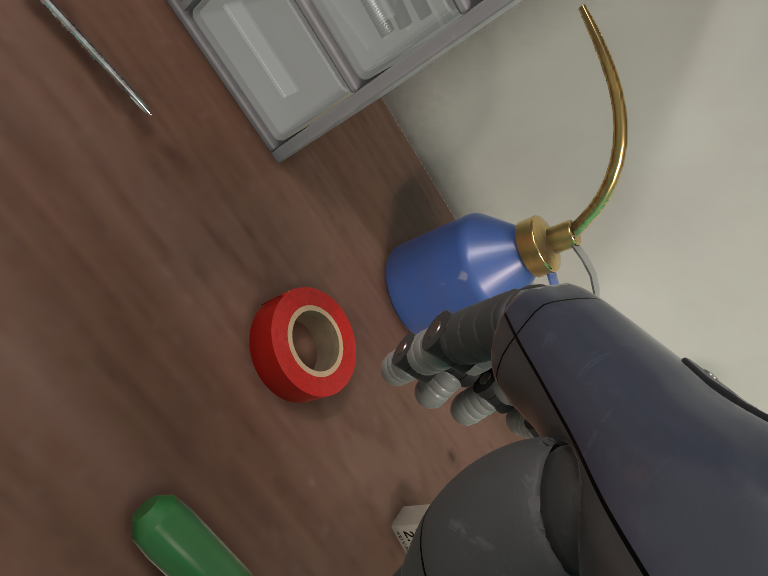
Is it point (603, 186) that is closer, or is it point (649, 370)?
point (649, 370)

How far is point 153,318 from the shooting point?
25.4 centimetres

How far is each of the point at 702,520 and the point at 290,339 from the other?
0.777 ft

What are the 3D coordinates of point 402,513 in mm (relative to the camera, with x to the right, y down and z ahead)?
(11, 137, 333)

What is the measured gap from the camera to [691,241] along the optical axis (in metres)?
0.448

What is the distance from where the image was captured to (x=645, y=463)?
7.8 centimetres

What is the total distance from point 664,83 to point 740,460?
1.312ft

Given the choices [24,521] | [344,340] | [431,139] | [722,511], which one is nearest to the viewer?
[722,511]

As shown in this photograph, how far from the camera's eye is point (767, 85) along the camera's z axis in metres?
0.373

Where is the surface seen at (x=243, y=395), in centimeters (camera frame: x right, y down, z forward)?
(-7.2, 5.5, 27.8)

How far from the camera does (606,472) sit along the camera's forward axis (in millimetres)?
82

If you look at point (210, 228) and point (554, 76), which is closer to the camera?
point (210, 228)

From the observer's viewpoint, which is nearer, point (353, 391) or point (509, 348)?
point (509, 348)

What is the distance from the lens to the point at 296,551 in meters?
0.274

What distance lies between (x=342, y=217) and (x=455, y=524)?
11.90 inches

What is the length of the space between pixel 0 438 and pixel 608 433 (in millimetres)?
207

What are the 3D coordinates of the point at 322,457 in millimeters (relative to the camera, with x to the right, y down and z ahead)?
(-34, 95, 304)

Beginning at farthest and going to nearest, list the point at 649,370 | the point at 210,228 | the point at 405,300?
1. the point at 405,300
2. the point at 210,228
3. the point at 649,370

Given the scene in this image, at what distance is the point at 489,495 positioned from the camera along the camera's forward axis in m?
0.095

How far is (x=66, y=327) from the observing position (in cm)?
22.4

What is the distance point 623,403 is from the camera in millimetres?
89

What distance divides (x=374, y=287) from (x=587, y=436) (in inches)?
11.82

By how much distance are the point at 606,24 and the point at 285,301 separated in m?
0.306
